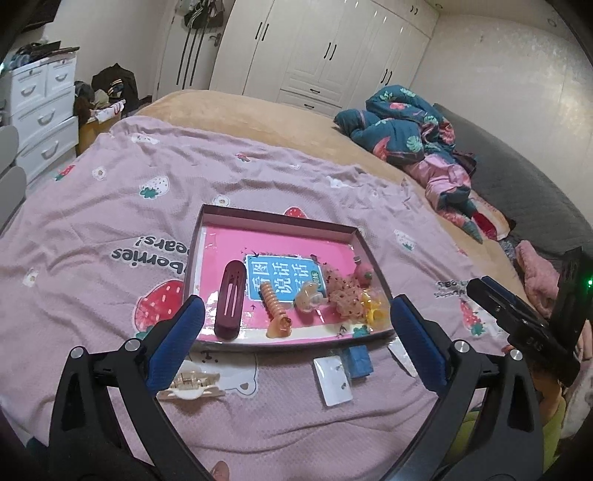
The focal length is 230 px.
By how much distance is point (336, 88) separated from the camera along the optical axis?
2.28m

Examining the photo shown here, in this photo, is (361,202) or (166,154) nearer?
(166,154)

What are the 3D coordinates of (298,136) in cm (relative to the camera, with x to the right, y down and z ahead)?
(1.1, -44.4, 95.3)

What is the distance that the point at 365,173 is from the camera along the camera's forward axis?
0.77m

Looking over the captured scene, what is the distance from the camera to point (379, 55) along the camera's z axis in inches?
78.20

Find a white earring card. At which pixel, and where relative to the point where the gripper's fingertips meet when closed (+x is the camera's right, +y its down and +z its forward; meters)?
[333, 381], offset (0.044, 0.140, 0.100)

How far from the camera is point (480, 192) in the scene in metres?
1.29

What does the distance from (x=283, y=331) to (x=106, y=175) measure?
1.475 feet

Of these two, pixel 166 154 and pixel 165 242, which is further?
pixel 166 154

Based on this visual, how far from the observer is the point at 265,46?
1816 millimetres

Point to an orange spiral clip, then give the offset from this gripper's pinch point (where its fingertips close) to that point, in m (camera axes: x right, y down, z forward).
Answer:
[274,309], offset (-0.027, 0.059, 0.149)

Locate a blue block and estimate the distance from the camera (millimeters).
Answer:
(358,361), 248 millimeters

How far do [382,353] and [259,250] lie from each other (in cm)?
25.4

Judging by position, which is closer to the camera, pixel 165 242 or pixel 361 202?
pixel 165 242

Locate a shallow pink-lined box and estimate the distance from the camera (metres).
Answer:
(276, 218), 0.402 metres

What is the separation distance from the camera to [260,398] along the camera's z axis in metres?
0.20

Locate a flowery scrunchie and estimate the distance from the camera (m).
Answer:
[347, 298], 0.304 m

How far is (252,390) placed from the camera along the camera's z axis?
0.20 meters

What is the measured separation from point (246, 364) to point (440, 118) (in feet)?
5.29

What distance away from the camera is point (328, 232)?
44.4 centimetres

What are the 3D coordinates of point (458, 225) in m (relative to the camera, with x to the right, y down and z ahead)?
(0.745, -0.050, 0.854)

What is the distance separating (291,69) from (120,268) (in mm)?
2640

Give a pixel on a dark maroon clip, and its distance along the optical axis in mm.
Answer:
(231,300), 275 mm
